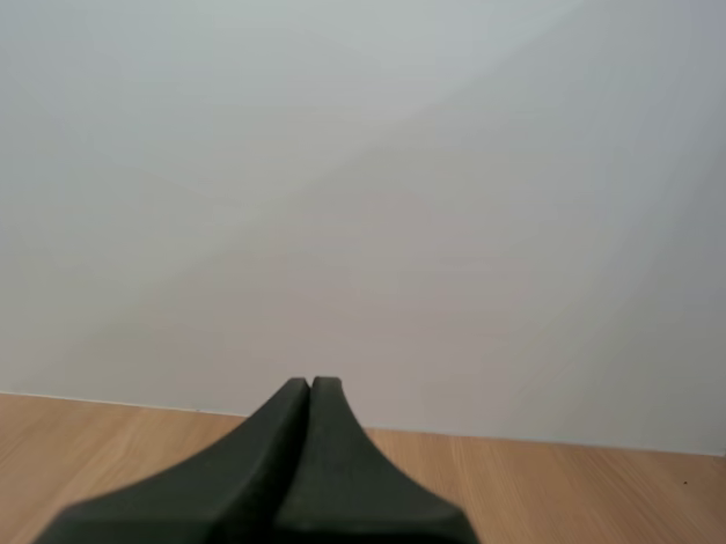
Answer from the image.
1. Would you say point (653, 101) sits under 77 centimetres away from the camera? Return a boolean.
True
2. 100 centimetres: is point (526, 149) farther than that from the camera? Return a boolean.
False
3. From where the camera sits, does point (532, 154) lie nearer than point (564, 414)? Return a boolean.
True
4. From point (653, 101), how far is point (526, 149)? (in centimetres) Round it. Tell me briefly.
Around 12 centimetres.
